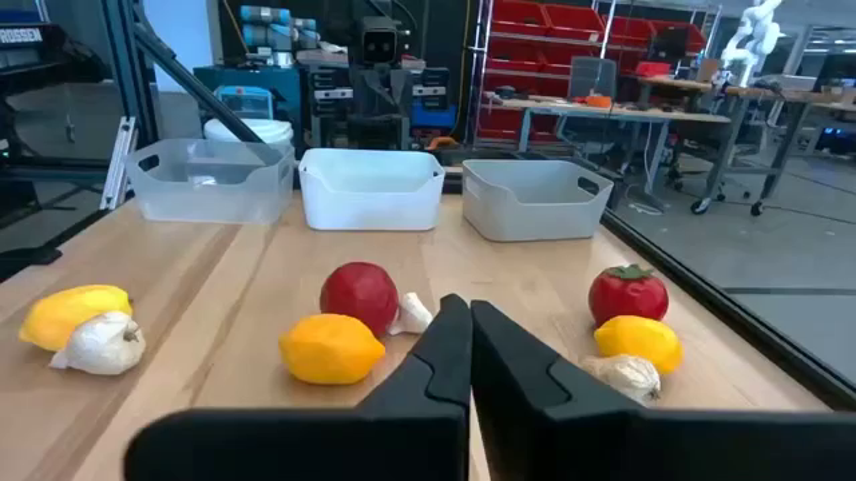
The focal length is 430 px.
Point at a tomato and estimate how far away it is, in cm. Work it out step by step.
Pixel: (629, 293)
Edge pixels: (589, 298), (666, 290)
Size in the image = sqrt((666 - 589)^2 + (298 - 290)^2) = 77 px
Actual size: about 6.9 cm
Distance from the camera = focal length * actual size / size in the image = 430 * 6.9 / 77 = 38.5 cm
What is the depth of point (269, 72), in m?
2.489
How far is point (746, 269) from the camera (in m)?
2.550
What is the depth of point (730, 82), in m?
3.131
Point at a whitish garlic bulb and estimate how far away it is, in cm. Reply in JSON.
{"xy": [415, 319], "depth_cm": 38.3}
